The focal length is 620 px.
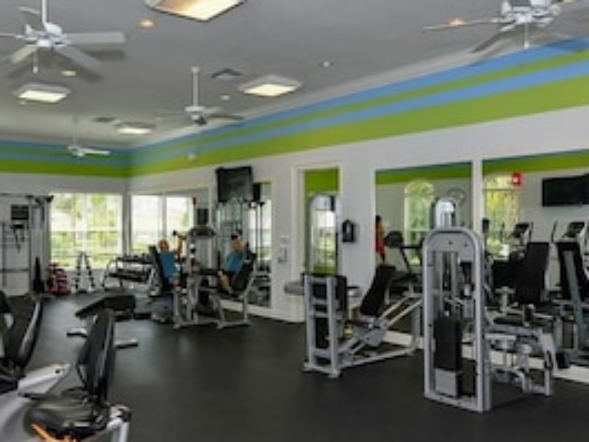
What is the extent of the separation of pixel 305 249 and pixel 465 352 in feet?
9.54

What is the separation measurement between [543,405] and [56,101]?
256 inches

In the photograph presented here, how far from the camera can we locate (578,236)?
25.6ft

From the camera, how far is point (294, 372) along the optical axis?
582cm

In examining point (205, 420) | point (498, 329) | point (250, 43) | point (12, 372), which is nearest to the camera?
point (12, 372)

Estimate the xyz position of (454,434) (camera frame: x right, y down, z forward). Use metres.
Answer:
(1.01, 1.40, 4.23)

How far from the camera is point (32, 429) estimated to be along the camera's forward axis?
243 cm

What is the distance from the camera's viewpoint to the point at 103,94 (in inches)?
306

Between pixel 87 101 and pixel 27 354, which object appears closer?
pixel 27 354

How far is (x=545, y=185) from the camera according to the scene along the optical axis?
842 cm

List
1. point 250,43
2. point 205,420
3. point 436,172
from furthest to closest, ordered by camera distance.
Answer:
point 436,172
point 250,43
point 205,420

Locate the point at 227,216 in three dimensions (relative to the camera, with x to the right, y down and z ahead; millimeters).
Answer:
(-1115, -71, 9834)

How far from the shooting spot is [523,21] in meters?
4.02

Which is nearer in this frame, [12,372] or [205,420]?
[12,372]

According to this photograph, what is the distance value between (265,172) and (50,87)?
11.0ft

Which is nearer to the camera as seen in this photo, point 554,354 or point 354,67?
point 554,354

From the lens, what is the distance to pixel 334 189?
9612 mm

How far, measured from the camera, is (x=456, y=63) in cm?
665

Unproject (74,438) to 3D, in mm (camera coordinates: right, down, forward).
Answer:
(-896, 880, 2396)

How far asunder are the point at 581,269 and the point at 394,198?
3.31 m

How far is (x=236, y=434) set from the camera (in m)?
4.01

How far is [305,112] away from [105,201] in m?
5.78

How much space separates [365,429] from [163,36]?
12.4 feet
